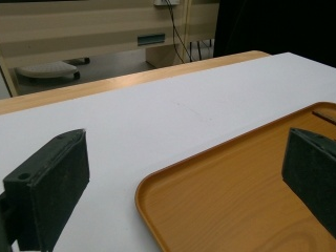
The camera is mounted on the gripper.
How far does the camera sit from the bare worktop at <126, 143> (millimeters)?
The bare worktop at <126, 143> sits about 291 mm away.
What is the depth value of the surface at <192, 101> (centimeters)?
Around 38.9 cm.
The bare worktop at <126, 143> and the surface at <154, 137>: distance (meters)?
About 0.038 m apart.
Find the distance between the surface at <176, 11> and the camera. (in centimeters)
147.9 cm or so.
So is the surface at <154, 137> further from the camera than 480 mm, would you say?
no
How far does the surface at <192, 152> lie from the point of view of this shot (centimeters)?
That's 28.3 cm.
